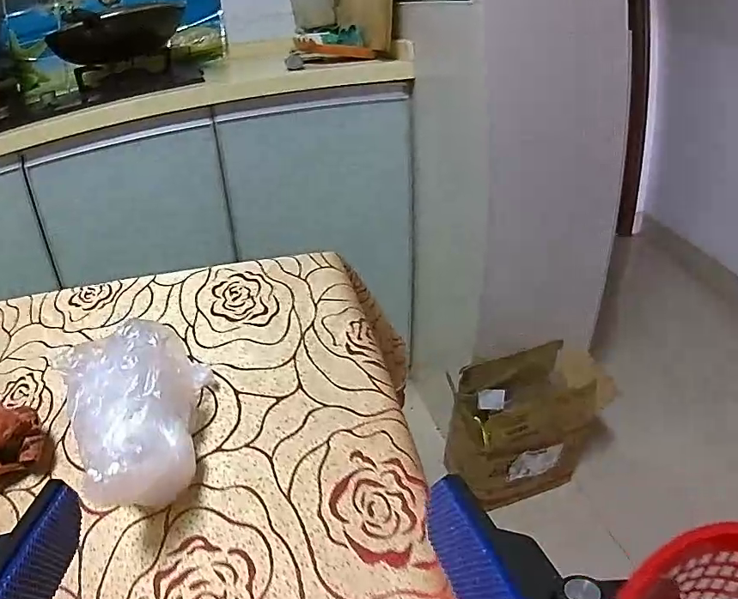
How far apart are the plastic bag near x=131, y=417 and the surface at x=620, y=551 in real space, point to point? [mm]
1029
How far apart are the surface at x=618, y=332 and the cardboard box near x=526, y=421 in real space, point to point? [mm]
804
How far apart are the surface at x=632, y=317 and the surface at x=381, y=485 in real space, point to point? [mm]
1606
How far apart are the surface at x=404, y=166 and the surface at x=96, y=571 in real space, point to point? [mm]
963
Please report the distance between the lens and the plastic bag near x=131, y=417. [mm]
228
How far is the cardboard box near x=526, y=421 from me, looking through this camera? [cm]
92.2
